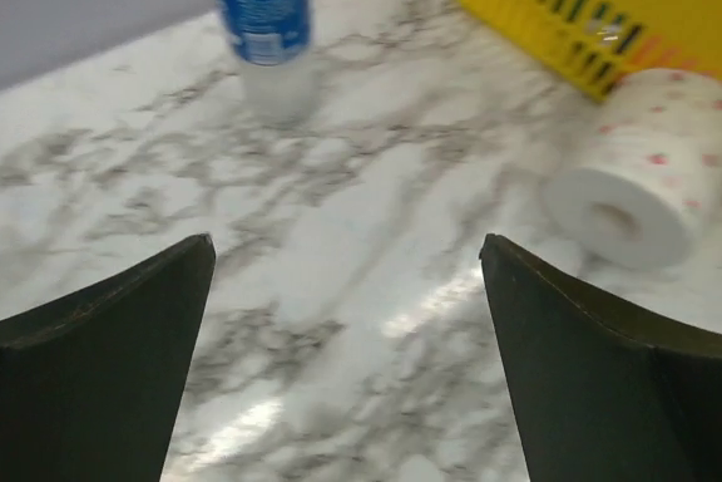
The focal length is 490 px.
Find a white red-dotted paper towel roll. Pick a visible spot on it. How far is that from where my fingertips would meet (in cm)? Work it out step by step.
Where the fingertips would meet: at (343, 248), depth ≈ 14.9 cm
White red-dotted paper towel roll: at (638, 192), depth ≈ 32.4 cm
Ahead = object depth - fingertip depth = 32.4 - 14.9 = 17.5 cm
Right of the fingertips ≈ 18.9 cm
Down from the fingertips ≈ -1.5 cm
Distance = √(ahead² + right² + down²) = √(17.5² + 18.9² + (-1.5)²) = 25.8 cm
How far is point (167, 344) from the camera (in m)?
0.118
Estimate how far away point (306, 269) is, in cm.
39.1
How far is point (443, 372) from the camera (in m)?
0.367
